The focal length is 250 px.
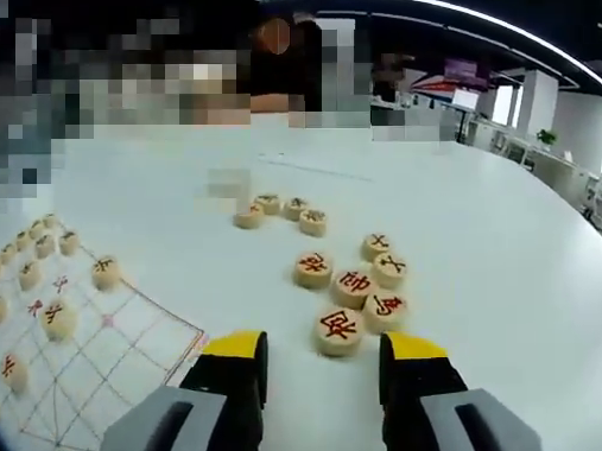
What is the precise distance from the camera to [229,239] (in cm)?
20.0

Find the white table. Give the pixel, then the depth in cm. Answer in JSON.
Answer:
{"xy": [507, 286], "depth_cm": 15.0}

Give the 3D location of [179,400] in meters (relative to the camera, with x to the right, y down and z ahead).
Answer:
(-0.037, 0.052, 0.054)

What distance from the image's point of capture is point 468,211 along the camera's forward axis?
263 millimetres

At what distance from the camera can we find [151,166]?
1.159 ft

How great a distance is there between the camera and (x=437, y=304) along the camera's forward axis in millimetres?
144

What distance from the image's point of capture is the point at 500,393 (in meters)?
0.080

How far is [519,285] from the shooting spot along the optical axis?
0.150m

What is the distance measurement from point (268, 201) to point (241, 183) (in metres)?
0.080

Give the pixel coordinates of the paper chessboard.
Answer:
(92, 363)

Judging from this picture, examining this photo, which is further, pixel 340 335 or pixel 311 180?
pixel 311 180

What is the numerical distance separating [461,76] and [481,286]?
3.081 metres

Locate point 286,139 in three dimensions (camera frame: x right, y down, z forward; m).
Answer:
(-0.032, -0.181, 0.506)

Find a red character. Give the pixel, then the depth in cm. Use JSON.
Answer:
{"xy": [340, 329], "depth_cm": 11.9}

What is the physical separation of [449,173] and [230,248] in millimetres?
391

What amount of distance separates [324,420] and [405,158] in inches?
18.21

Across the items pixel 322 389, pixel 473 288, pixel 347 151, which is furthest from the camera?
pixel 347 151

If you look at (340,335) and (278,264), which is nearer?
(340,335)

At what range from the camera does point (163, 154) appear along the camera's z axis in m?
0.408

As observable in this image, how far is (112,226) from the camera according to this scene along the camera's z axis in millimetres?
205
